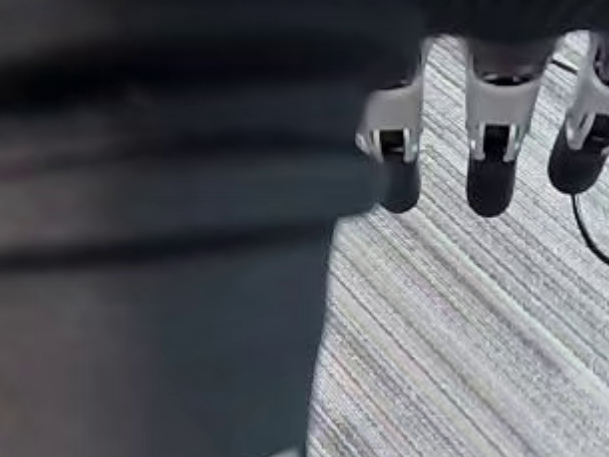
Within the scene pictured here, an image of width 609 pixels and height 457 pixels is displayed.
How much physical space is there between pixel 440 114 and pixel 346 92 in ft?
2.407

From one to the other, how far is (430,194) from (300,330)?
2.243 feet

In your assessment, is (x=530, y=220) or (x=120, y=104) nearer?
(x=120, y=104)

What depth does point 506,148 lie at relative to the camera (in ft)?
0.592

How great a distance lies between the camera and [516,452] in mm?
546

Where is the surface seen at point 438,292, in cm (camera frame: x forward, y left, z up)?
(65.6, -14.8, -6.9)

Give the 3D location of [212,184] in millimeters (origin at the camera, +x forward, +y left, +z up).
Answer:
(42, 6, 3)

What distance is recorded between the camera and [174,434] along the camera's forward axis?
43mm

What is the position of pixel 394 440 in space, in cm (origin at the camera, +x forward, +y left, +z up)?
(60.9, -9.4, -22.4)

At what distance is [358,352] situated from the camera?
672 mm

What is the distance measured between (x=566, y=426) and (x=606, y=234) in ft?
0.671

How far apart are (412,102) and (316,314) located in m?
0.103

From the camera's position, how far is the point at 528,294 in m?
0.607

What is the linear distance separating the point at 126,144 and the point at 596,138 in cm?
15.0

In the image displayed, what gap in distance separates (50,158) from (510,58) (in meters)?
0.100

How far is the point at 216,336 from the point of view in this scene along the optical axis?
43 millimetres

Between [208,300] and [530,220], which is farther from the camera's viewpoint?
[530,220]

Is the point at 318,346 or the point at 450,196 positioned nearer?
the point at 318,346

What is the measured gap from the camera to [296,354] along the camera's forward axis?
4.6 centimetres

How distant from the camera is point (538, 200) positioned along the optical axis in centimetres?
64.5

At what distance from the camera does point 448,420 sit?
59.1 cm
